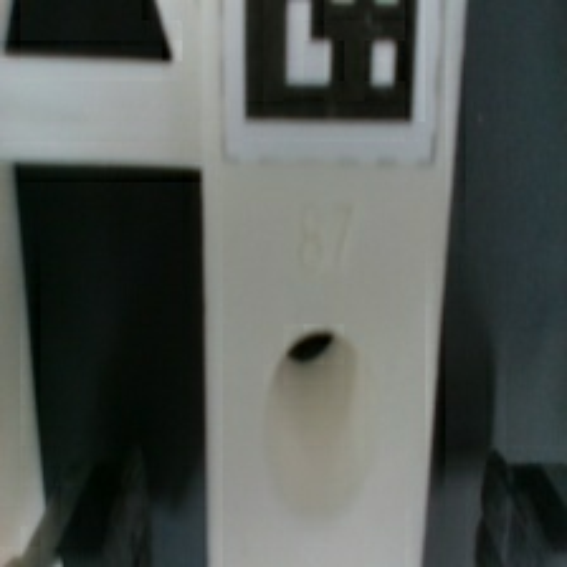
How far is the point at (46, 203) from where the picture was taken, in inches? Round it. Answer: It's about 3 in away.
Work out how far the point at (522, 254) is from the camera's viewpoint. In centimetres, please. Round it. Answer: Depth: 8 cm.
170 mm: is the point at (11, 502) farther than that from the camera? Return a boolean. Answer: False
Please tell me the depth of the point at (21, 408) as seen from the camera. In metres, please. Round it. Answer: Around 0.08 m.
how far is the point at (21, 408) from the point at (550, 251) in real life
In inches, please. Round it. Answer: Approximately 4 in.
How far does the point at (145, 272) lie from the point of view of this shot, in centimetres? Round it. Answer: That's 8 cm.
